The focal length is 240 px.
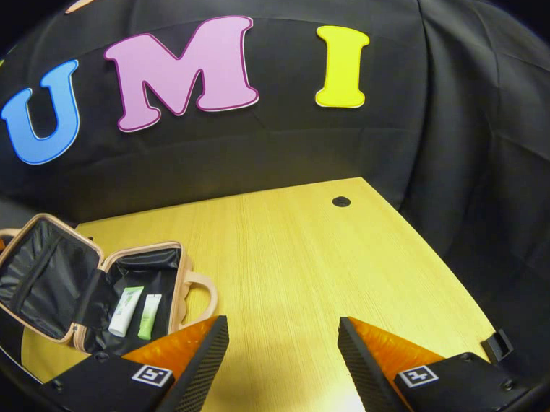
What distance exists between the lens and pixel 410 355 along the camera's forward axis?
75 millimetres

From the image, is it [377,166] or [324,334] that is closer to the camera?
[324,334]

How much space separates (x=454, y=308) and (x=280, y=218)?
1.688ft

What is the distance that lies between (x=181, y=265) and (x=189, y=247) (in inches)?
6.53

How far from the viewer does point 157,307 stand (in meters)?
0.377

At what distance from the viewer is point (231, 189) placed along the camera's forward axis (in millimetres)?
703

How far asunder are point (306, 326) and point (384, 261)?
0.246 metres

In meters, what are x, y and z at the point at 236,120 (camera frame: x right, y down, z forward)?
(-0.098, -0.252, 0.552)

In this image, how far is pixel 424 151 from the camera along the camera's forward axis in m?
0.719

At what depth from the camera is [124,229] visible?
25.39 inches

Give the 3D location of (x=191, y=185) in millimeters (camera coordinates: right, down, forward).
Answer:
(-250, -74, 656)

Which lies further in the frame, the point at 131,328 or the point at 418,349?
the point at 131,328

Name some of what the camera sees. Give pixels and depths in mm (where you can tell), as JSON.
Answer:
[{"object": "small beige suitcase", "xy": [180, 273]}, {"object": "yellow wooden table", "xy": [307, 267], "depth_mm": 479}]

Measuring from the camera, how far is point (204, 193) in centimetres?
69.1

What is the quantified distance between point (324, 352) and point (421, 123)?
85.6 centimetres

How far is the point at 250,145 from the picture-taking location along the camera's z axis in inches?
24.18

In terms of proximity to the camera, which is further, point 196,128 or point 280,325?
point 196,128

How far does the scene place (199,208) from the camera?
71.9 cm
